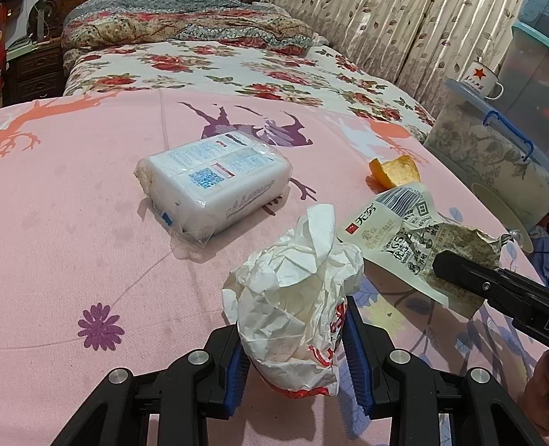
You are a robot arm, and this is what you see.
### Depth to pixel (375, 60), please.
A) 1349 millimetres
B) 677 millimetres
A

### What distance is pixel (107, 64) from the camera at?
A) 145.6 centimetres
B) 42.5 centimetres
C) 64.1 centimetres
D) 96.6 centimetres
C

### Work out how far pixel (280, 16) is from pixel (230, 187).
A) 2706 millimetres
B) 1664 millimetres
B

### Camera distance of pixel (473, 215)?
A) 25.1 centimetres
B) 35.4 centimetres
B

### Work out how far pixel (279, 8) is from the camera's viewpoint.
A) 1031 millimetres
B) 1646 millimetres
B

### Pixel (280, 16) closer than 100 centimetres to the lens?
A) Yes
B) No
B

